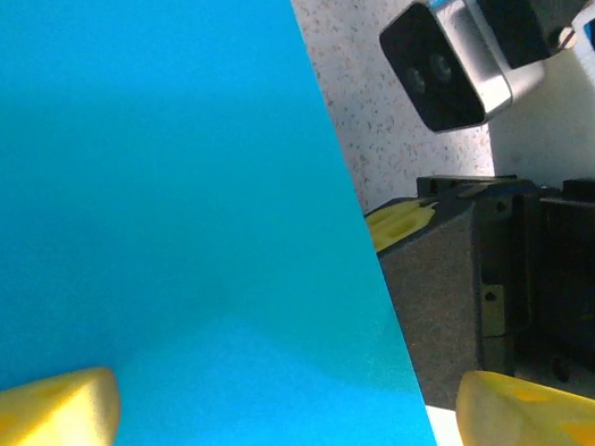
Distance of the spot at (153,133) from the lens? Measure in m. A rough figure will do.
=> Close to 0.10 metres.
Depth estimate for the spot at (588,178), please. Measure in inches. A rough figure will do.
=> Approximately 5 inches.
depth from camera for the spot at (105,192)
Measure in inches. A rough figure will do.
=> About 4 inches from the camera.
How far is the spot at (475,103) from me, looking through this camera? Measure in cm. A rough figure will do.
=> Close to 13 centimetres.
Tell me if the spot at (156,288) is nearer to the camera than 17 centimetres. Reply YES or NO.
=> YES.
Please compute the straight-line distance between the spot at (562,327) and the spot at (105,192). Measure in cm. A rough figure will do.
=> About 12 centimetres.
